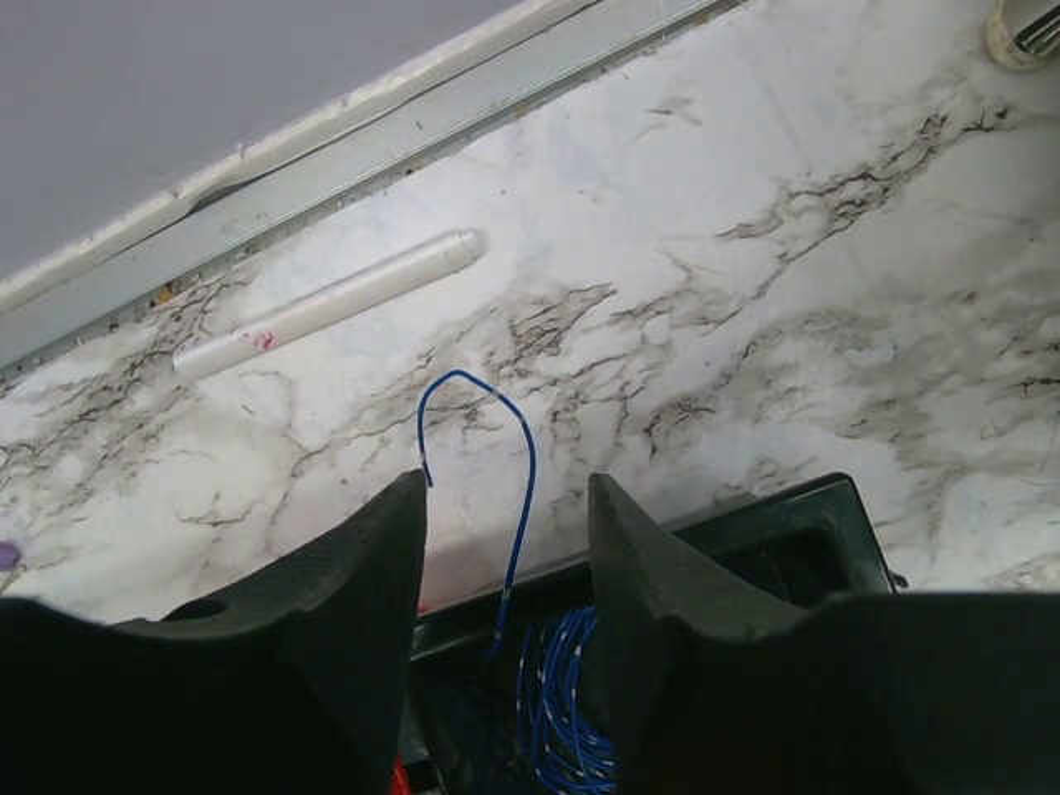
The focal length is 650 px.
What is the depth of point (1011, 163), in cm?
21.1
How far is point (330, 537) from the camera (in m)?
0.103
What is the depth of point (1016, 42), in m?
0.205
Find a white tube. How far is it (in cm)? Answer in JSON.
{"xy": [451, 252], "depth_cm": 23.1}
